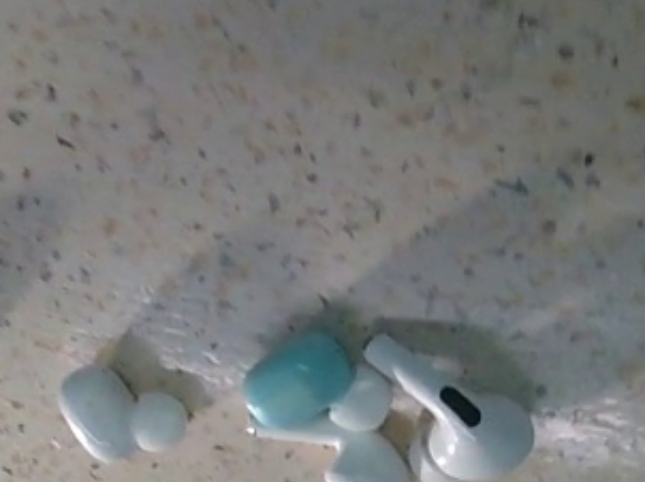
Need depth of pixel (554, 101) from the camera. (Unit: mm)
141
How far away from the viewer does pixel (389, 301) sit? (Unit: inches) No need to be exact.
6
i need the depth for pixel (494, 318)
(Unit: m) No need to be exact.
0.15
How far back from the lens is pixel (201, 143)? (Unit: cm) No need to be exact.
16
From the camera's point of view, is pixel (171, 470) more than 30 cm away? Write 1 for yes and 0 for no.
0
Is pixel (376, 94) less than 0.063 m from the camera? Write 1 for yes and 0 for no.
0
